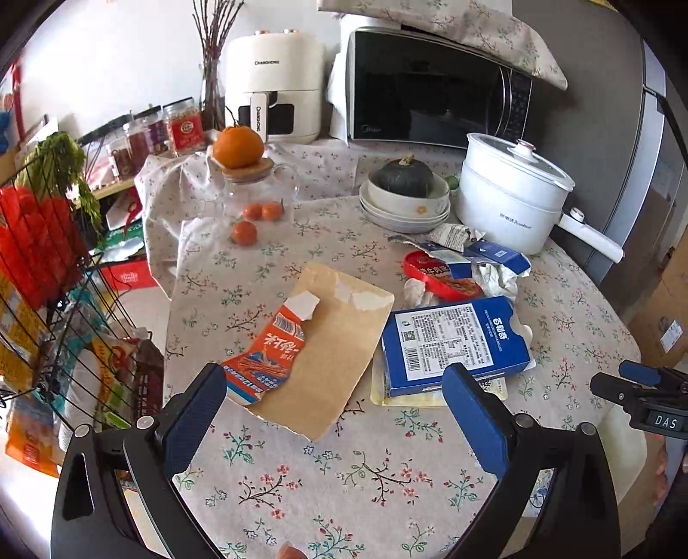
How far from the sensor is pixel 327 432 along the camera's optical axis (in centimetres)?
22.4

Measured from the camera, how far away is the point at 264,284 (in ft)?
1.170

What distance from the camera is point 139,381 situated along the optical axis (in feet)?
1.178

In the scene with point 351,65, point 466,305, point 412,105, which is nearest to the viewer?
point 466,305

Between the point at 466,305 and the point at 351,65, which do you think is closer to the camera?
the point at 466,305

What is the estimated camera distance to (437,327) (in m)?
0.262

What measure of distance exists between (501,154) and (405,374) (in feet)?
1.213

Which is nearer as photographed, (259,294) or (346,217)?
(259,294)

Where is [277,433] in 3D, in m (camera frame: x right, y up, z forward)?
(-0.057, -0.136, 0.221)

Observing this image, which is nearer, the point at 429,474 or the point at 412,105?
the point at 429,474

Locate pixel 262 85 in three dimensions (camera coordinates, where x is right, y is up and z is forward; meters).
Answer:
(-0.157, 0.436, 0.421)

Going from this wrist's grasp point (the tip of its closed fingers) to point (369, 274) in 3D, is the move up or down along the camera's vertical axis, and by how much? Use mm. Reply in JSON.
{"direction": "up", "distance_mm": 57}

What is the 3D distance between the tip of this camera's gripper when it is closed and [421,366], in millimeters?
139

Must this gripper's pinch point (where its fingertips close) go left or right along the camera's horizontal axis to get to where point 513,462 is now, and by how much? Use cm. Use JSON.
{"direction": "right", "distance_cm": 4.8}

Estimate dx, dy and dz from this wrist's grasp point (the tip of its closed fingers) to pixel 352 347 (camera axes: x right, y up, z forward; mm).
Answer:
(17, -26, 145)

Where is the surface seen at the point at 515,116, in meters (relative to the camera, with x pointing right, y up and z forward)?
(0.437, 0.425, 0.425)

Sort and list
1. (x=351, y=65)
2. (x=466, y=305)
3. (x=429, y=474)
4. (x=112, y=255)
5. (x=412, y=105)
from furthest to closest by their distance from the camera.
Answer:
(x=112, y=255)
(x=412, y=105)
(x=351, y=65)
(x=466, y=305)
(x=429, y=474)

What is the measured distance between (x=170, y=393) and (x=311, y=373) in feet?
0.543

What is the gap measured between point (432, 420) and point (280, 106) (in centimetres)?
61.3

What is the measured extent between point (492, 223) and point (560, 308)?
195 millimetres

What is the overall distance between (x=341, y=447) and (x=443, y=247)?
33.5cm

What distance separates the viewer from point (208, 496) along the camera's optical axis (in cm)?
16.6

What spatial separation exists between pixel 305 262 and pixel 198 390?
0.321m

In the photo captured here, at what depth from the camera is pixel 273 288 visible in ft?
1.157

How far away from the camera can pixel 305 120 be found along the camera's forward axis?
0.514 m

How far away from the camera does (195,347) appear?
0.282m

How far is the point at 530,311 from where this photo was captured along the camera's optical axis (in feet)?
1.074
